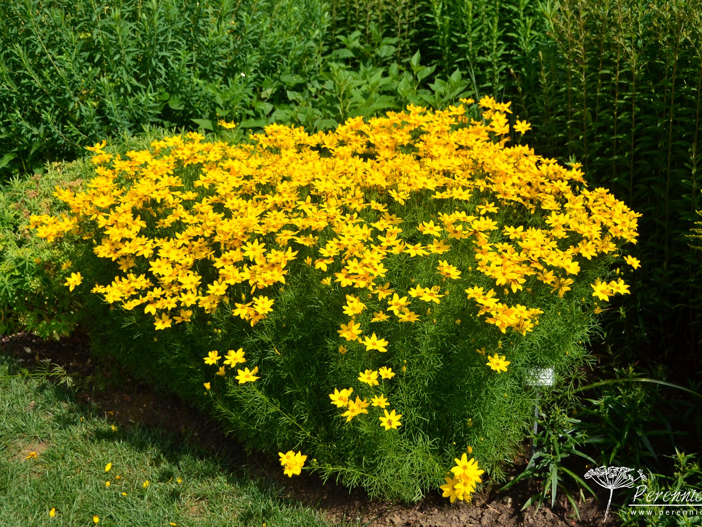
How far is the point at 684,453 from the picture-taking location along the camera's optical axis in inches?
124

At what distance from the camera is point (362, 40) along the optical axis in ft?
20.7

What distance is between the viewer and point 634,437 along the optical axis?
3.20m

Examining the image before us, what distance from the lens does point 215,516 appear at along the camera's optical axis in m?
3.12

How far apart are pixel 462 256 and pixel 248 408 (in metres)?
1.20

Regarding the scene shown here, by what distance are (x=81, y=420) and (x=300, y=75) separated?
3.34 meters

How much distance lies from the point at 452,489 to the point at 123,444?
1857 mm

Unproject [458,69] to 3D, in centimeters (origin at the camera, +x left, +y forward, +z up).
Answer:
(-85, 548, 154)

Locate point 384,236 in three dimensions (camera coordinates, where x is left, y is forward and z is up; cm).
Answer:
(-16, 339, 13)

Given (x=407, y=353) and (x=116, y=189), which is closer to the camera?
(x=407, y=353)

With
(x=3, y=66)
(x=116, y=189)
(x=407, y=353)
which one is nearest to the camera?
(x=407, y=353)

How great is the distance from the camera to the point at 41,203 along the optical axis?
4.38m

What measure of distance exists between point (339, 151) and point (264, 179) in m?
0.58

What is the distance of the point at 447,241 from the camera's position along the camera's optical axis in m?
3.29

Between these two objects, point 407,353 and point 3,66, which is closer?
point 407,353

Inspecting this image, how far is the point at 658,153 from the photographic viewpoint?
366cm

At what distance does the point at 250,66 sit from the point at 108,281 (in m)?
2.35

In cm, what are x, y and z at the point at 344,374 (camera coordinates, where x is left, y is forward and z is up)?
(3, 292, -47)

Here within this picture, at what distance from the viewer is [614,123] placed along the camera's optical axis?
394cm

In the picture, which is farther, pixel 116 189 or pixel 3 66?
pixel 3 66

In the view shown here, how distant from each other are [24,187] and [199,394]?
7.25 ft

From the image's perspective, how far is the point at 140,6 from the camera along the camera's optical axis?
16.1 feet

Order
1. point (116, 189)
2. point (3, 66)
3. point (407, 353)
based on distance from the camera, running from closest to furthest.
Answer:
point (407, 353), point (116, 189), point (3, 66)
